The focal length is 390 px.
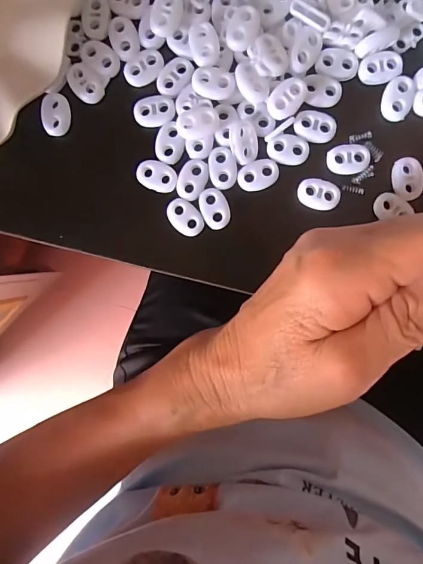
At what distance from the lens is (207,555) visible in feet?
0.613

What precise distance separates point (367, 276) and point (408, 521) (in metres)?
0.211

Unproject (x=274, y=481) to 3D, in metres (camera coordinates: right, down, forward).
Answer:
(0.041, 0.130, 0.253)

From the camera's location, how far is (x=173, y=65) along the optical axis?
0.210m

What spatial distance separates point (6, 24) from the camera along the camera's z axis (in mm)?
222

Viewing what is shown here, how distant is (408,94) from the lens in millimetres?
206

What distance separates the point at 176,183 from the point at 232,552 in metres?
0.189

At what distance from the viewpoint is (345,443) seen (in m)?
0.281

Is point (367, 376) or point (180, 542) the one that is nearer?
point (367, 376)

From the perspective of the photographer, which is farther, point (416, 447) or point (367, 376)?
point (416, 447)

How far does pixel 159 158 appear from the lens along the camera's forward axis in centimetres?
21.4

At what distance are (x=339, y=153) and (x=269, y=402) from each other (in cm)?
13.7

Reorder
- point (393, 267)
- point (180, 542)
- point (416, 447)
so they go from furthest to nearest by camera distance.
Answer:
point (416, 447) > point (180, 542) > point (393, 267)

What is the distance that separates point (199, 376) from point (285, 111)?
0.142m

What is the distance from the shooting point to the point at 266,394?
15.6cm

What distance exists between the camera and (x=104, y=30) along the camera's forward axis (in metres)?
0.211

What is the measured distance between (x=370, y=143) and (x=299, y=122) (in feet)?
0.131

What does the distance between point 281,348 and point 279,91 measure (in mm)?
135

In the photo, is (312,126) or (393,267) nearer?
(393,267)

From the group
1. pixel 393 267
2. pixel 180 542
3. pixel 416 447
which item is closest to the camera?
pixel 393 267

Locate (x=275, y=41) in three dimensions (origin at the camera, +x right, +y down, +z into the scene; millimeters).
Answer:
(33, -125, 202)

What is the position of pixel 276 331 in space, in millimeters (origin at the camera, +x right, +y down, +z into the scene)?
(25, 19, 151)

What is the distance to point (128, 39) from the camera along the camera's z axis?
0.211 metres
